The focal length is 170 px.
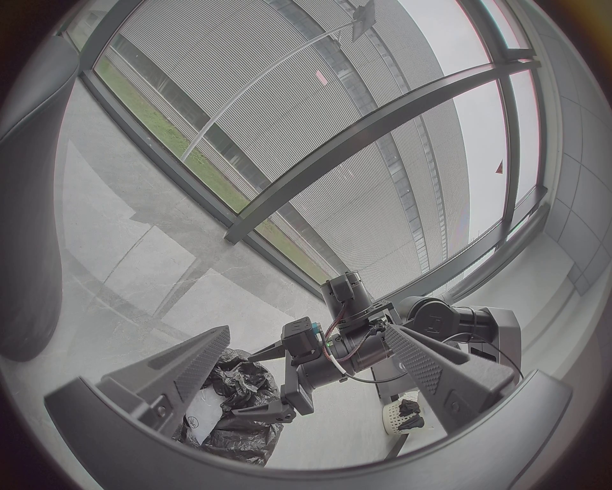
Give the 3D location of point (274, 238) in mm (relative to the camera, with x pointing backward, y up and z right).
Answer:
(-926, 44, -180)

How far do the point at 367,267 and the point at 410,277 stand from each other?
1.842ft

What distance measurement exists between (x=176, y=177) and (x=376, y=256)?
4.149 feet

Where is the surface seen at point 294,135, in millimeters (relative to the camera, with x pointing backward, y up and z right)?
(-632, 475, -55)

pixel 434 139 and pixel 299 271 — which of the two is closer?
pixel 434 139

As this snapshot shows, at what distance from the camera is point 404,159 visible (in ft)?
2.30

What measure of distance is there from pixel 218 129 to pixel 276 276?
0.80 m

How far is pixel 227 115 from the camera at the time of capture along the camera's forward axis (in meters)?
0.54

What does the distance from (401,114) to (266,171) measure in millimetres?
629

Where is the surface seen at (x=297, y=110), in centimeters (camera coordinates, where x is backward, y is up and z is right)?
(-56.4, 56.1, -4.0)

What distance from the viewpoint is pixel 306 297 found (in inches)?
42.95

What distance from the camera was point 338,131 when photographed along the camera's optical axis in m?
0.64

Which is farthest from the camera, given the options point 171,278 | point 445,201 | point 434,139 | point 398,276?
point 398,276

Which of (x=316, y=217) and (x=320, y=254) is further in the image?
(x=320, y=254)

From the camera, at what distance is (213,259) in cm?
62.0

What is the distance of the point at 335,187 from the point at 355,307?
69.0cm

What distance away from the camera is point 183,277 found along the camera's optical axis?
47.0 cm

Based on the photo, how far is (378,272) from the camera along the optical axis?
1.24 meters

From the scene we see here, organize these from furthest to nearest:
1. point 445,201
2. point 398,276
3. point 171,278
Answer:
point 398,276 > point 445,201 > point 171,278

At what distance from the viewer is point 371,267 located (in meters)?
1.19

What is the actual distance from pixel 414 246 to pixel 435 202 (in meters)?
0.36

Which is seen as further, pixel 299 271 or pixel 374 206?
pixel 299 271

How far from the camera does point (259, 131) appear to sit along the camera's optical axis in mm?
602
